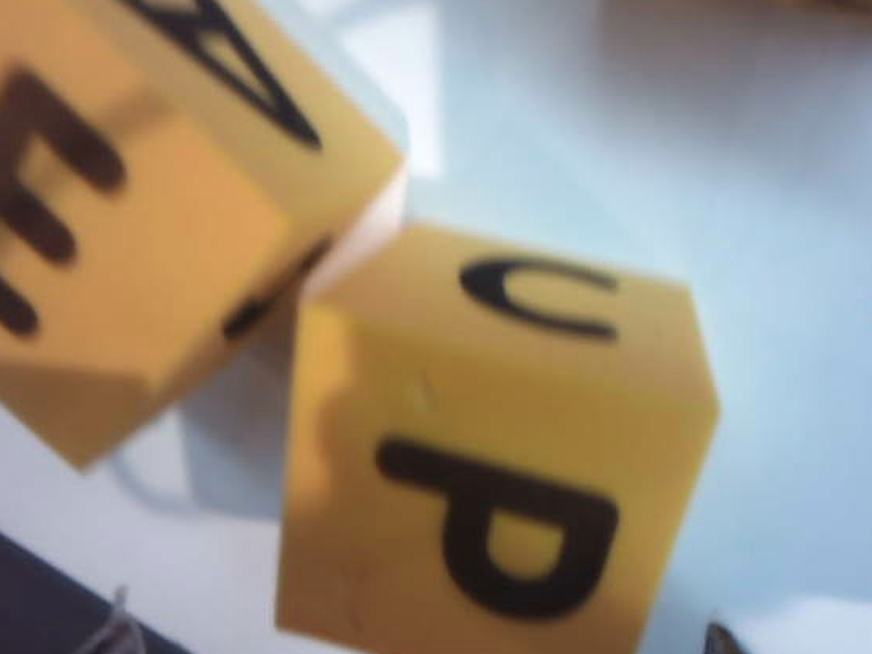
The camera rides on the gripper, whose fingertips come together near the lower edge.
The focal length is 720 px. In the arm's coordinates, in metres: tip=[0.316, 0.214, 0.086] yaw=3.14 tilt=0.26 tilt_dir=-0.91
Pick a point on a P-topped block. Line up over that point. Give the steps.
P-topped block: at (503, 405)
Where the gripper would land: (430, 609)
Error right in the image: about 0.010 m
Error up in the image: about 0.032 m
Image right, in the arm's axes = (cos(yaw), sin(yaw)) = (cos(3.14), sin(3.14)) = (-1.000, 0.002)
Image up, in the arm's axes = (-sin(yaw), cos(yaw)) = (-0.002, -1.000)
Move = error right * image right + error up * image up = 0.010 * (-1.000, 0.002) + 0.032 * (-0.002, -1.000) = (-0.010, -0.032) m
Target = tip + move = (0.316, 0.214) + (-0.010, -0.032) = (0.306, 0.182) m
Length of the move = sqrt((-0.010)^2 + (-0.032)^2) = 0.034 m
Lined up before moving (within 0.02 m)? 0.034 >= 0.02, so no
